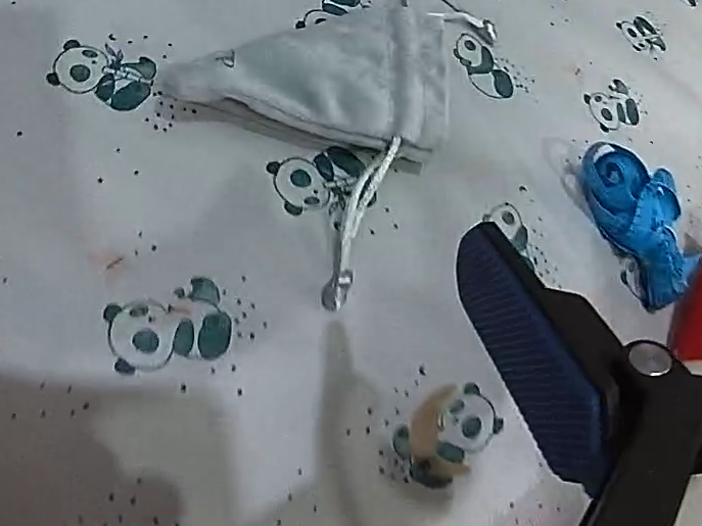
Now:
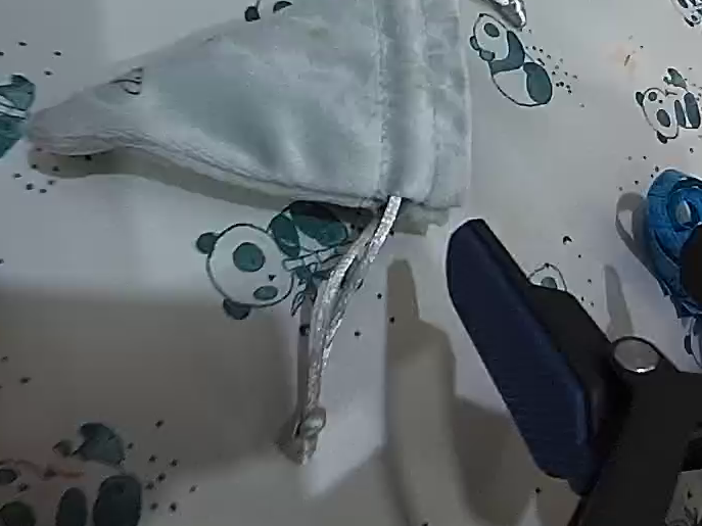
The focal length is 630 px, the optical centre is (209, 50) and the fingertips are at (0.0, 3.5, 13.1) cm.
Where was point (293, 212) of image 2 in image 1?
[329, 153]
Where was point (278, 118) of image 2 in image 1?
[322, 86]
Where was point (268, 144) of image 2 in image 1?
[316, 101]
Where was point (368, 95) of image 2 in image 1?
[380, 74]
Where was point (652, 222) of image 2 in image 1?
[588, 180]
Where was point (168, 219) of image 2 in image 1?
[248, 150]
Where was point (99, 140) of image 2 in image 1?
[210, 91]
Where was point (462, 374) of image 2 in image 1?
[445, 266]
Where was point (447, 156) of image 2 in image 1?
[431, 115]
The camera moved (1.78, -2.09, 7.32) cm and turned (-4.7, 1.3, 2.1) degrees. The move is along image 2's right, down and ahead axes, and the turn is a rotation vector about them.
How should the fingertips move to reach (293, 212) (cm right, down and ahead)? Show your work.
Match in image 1: (329, 153)
Lens distortion: small
Without the rotation = (329, 153) rotated by (4.7, -1.3, -2.1) degrees = (316, 96)
Parallax in y = 96 - 212 = -116 px
Pixels from centre = 96 - 50 = 46 px
Depth = (focal length * move down - pixels from centre * move ahead) / parallax = (630 * (-2.09) - 46 * 7.32) / (-116) = (-1316.7 - 336.72) / (-116) = -1653.42 / (-116) = 14.3 cm
Right of the camera ≈ 2.0 cm
Down from the camera ≈ 3.8 cm
From the fingertips = (right, down, depth) - fingertips = (2.0, 3.8, 14.3) - (0.0, 3.5, 13.1) = (2.0, 0.3, 1.2) cm
Between the fingers? maybe
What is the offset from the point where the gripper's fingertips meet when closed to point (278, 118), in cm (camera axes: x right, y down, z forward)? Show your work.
Match in image 1: (322, 86)
Lens distortion: small
Without the rotation = (322, 86) rotated by (4.7, -1.3, -2.1) degrees = (307, 30)
Parallax in y = 30 - 118 = -88 px
Pixels from centre = 30 - 50 = -20 px
Depth = (focal length * move down - pixels from centre * move ahead) / parallax = (630 * (-2.09) - (-20) * 7.32) / (-88) = (-1316.7 - (-146.4)) / (-88) = -1170.3 / (-88) = 13.3 cm
Right of the camera = (x - centre x) * depth / focal length = (278 - 209) * 13.3 / 630 = 1.5 cm
Down from the camera = (y - centre y) * depth / focal length = (118 - 50) * 13.3 / 630 = 1.4 cm
From the fingertips = (right, down, depth) - fingertips = (1.5, 1.4, 13.3) - (0.0, 3.5, 13.1) = (1.5, -2.1, 0.2) cm
Between the fingers? no
